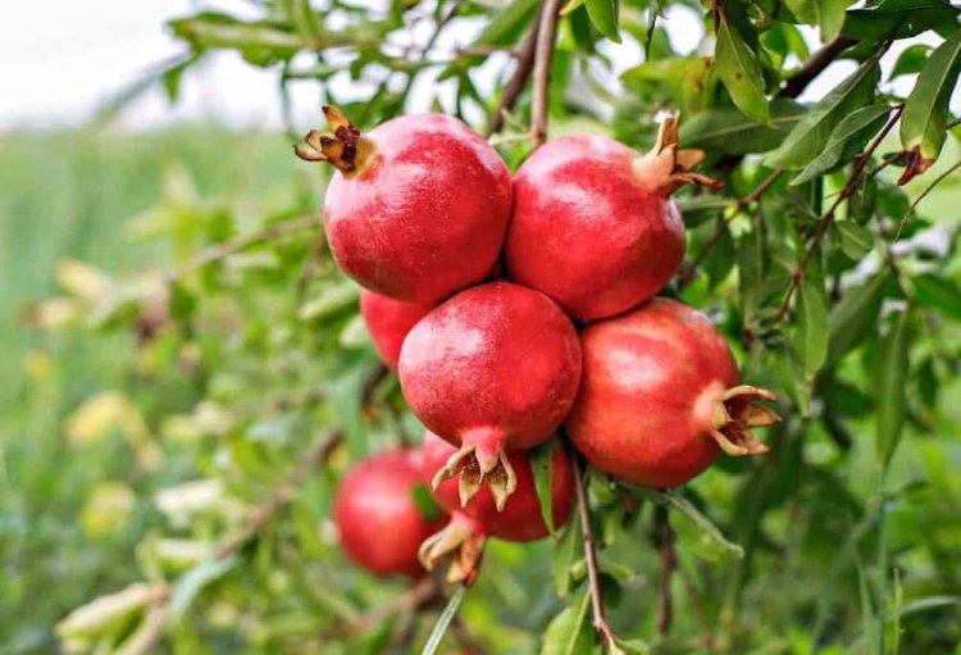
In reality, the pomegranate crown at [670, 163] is 3.4 centimeters wide.
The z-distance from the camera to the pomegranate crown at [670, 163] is 72.3 centimeters.
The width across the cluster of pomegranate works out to 18.2 centimeters.
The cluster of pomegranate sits 70.7 centimeters from the camera.
